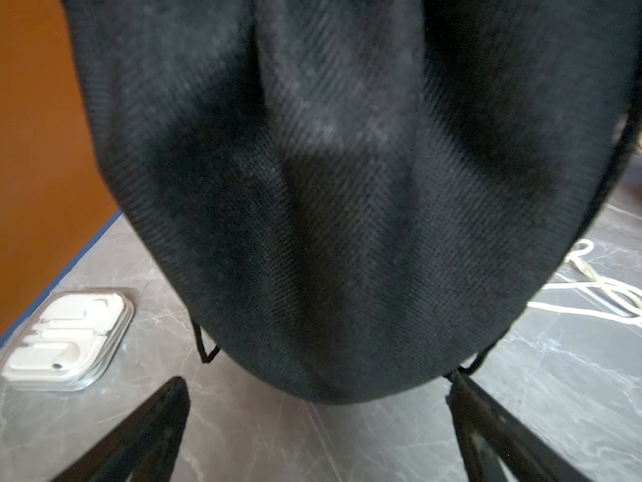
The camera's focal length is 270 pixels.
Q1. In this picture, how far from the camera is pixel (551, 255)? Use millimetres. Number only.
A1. 60

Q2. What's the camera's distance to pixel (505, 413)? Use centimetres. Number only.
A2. 7.4

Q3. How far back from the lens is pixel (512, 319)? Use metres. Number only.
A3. 0.070

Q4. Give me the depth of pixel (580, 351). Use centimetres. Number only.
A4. 17.3

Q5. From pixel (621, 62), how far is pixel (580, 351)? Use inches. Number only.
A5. 7.7

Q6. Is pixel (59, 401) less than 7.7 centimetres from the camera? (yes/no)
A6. no

